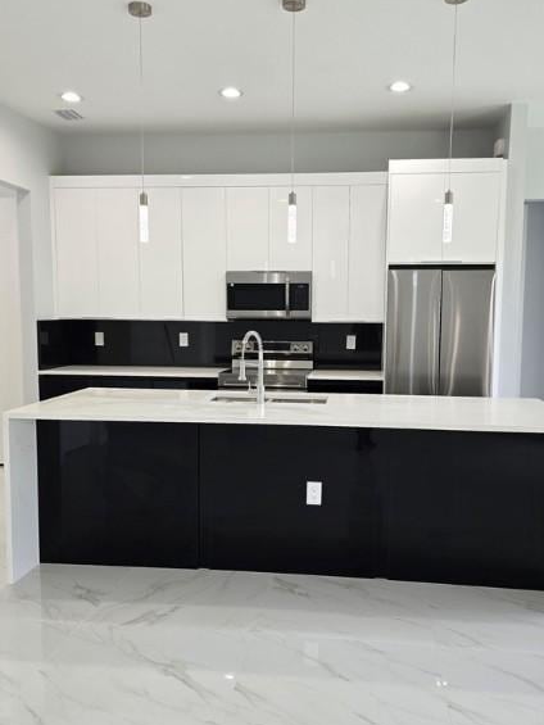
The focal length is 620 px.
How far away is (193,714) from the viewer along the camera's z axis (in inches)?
78.5

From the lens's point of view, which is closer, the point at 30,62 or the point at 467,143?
the point at 30,62

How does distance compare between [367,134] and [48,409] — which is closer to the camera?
[48,409]

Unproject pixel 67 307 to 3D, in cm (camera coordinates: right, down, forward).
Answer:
(-178, -48, 550)

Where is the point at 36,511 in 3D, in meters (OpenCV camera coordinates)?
(-1.25, 0.79, 3.31)

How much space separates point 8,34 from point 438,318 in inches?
130

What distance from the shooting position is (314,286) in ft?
17.0

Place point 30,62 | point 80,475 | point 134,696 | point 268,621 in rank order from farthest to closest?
point 30,62, point 80,475, point 268,621, point 134,696

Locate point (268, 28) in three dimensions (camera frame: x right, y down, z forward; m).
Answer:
(-0.01, -1.81, 3.42)

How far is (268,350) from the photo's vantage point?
5540 millimetres

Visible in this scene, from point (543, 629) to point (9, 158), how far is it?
4.75 metres

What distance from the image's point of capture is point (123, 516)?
10.6 feet

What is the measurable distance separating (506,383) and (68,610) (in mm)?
3532

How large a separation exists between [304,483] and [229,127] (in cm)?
345

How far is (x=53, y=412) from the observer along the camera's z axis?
2.99 m

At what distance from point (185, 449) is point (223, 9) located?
2.25m

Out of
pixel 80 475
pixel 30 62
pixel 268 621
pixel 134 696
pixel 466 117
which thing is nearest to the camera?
pixel 134 696

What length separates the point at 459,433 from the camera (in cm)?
295

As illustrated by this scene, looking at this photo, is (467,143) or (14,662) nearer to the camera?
(14,662)

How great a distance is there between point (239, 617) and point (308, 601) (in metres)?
0.35

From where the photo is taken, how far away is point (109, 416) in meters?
2.97

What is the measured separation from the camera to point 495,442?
2905 millimetres

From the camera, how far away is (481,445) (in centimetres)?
293
